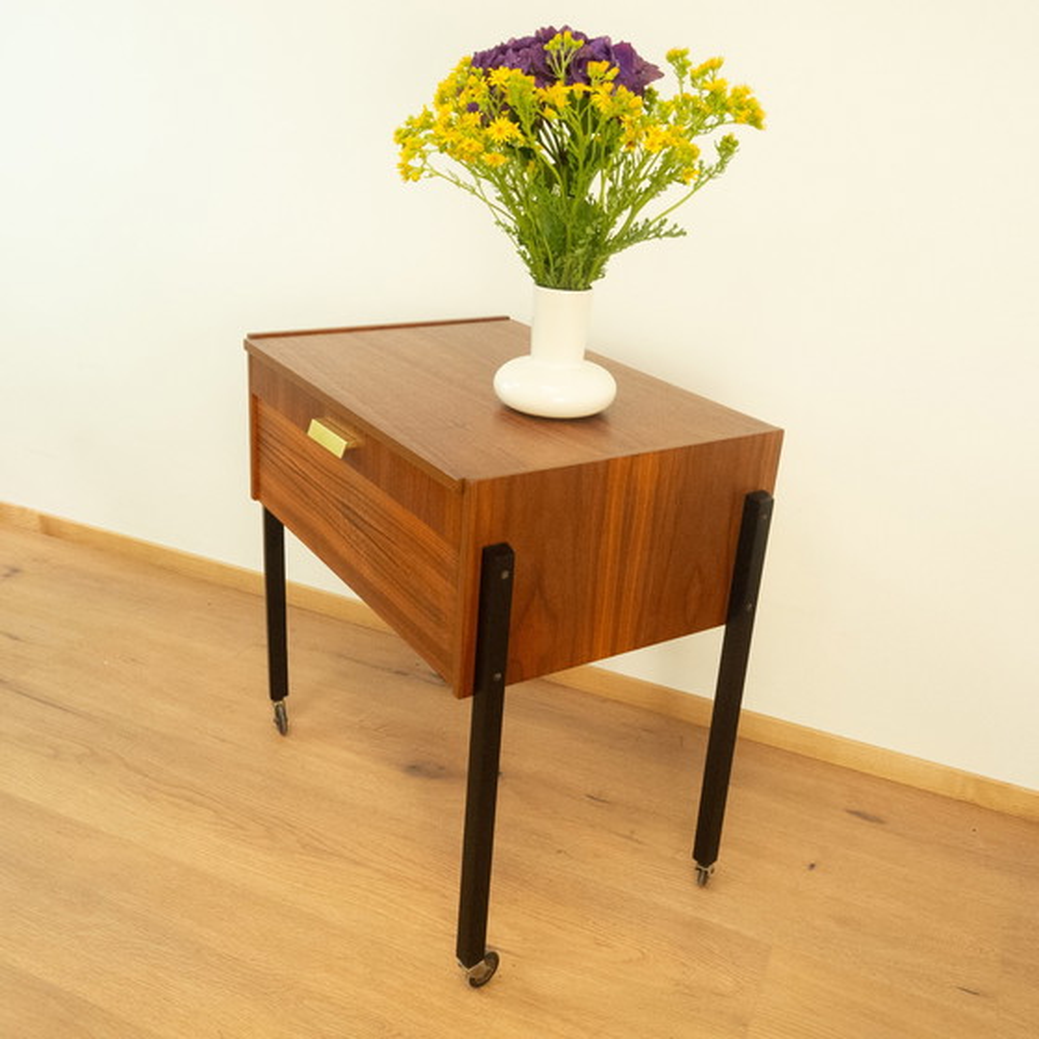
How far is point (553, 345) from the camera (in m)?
1.27
